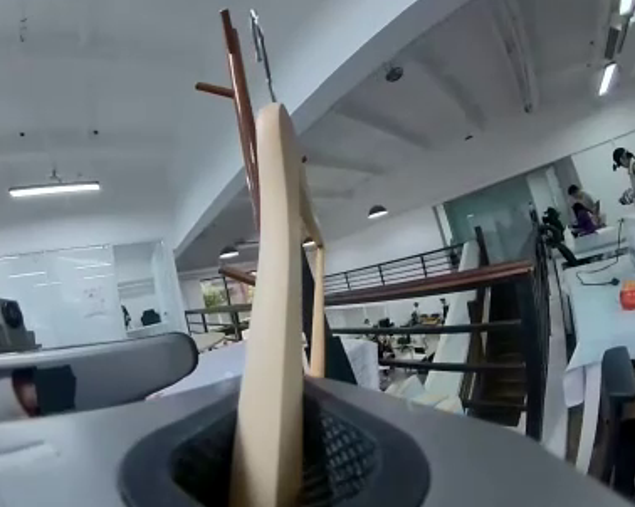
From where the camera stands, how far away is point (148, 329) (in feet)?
12.18

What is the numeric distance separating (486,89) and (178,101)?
455.3 centimetres

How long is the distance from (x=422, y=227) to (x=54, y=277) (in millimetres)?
7584

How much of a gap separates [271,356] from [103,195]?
4972 millimetres

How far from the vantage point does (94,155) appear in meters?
2.80

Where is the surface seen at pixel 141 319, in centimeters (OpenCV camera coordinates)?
(-299.9, 117.3, 366.0)

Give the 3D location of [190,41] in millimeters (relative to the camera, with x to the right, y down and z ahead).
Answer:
(-1212, -2159, 1879)

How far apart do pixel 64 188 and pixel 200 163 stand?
5.805 feet

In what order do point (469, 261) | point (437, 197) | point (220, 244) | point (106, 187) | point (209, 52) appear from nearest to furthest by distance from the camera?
point (209, 52) < point (106, 187) < point (469, 261) < point (437, 197) < point (220, 244)

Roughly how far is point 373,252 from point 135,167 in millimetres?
6203

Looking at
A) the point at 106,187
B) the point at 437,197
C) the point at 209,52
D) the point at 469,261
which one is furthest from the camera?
the point at 437,197

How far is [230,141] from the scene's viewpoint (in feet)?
7.14

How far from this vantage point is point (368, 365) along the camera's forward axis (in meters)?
1.16

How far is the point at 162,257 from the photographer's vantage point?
389.9 cm

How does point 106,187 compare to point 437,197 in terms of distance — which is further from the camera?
point 437,197

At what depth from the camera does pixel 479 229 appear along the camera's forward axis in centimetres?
527.1

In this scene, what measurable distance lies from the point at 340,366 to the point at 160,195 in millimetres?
4832

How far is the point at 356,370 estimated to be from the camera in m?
1.10

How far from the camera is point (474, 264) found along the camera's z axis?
4819 mm

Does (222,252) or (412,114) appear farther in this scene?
(222,252)

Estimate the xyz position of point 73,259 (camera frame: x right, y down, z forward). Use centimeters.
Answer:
(-379.8, 10.7, 289.1)

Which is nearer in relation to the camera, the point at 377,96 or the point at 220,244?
the point at 377,96

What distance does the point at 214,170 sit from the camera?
2.50 meters
